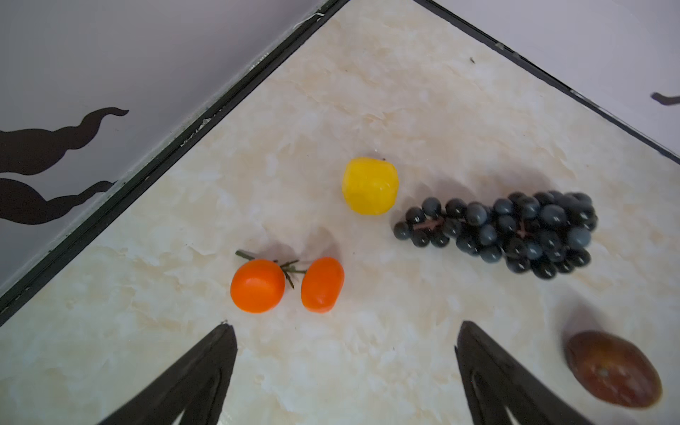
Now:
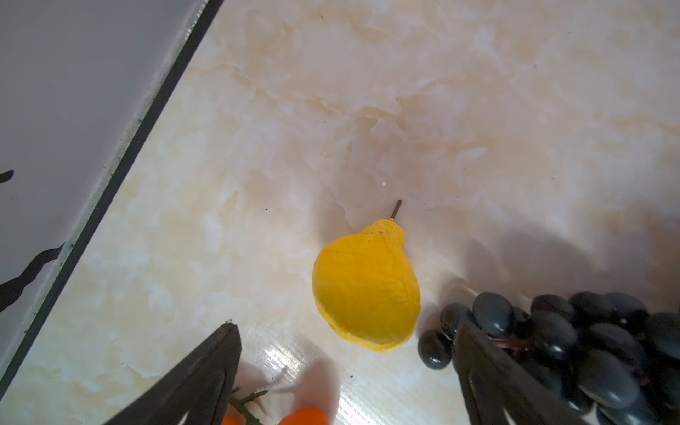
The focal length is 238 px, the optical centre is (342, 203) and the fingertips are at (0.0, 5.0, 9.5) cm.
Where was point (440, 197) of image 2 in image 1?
[404, 159]
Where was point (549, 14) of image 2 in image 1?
[451, 90]
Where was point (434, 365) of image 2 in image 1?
[402, 237]
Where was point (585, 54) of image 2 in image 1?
[466, 109]
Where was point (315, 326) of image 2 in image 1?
[332, 223]
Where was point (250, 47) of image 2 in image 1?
[306, 76]
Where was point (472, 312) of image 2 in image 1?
[421, 208]
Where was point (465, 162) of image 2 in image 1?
[416, 145]
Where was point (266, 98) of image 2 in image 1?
[313, 101]
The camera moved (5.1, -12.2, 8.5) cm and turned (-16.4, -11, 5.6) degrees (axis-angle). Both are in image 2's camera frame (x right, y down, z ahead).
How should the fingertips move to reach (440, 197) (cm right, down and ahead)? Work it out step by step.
Match in image 1: (404, 159)
Lens distortion: small
With the camera's turn undone = (404, 159) rotated by (16.4, 11, -5.6) degrees = (457, 66)
Disparity in y = 66 - 197 = -131 px
Pixels from centre = 66 - 203 = -137 px
Depth = (focal length * move down - pixels from centre * move ahead) / disparity = (238 * (-12.2) - (-137) * 8.5) / (-131) = (-2903.6 - (-1164.5)) / (-131) = -1739.1 / (-131) = 13.3 cm
Right of the camera = (x - centre x) * depth / focal length = (440 - 342) * 13.3 / 238 = 5.5 cm
Down from the camera = (y - centre y) * depth / focal length = (197 - 203) * 13.3 / 238 = -0.3 cm
Offset = (right, down, depth) - fingertips = (5.5, -0.3, 13.3) - (0.0, 5.0, 9.5) = (5.5, -5.3, 3.8) cm
Would closing now pinch that exact spot? no
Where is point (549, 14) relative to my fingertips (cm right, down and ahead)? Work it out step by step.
Match in image 1: (451, 90)
Lens distortion: small, but non-square pixels can throw off triangulation
Depth by eye: about 13.5 cm
Right of the camera: about 11.8 cm
Down from the camera: about -10.1 cm
Offset = (right, down, depth) - fingertips = (11.8, -10.1, 13.5) - (0.0, 5.0, 9.5) = (11.8, -15.1, 4.0) cm
Would closing now pinch that exact spot? no
